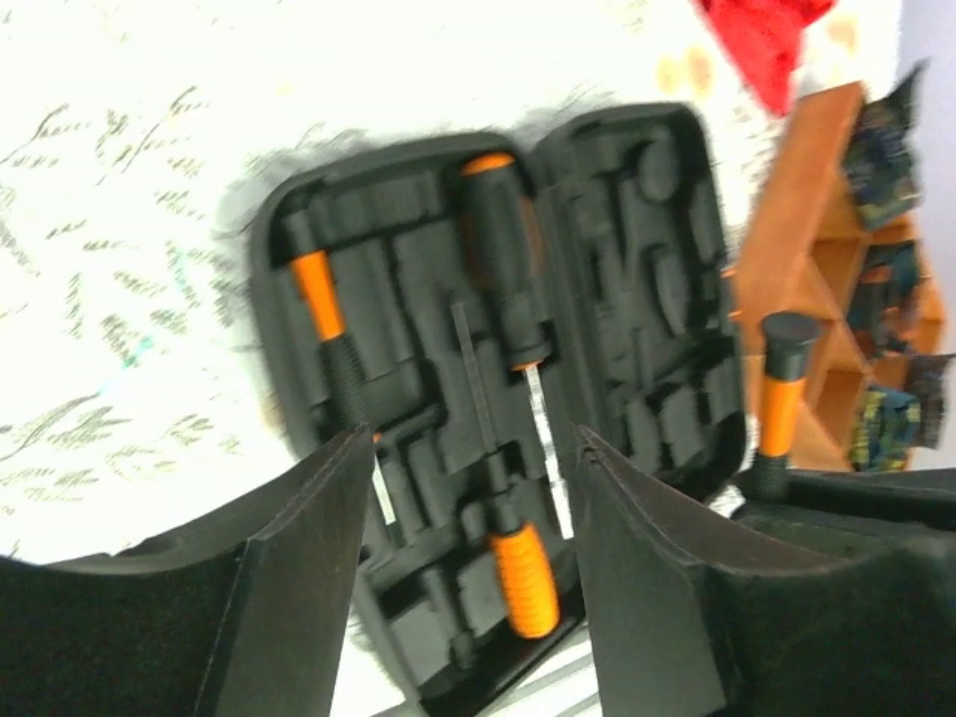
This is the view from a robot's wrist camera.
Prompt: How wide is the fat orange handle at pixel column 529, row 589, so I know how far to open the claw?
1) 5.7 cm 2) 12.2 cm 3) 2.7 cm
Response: 3

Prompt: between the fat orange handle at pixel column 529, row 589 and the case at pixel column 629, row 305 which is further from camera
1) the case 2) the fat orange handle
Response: 1

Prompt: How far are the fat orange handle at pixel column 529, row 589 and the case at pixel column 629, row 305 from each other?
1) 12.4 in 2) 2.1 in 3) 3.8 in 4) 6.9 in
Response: 4

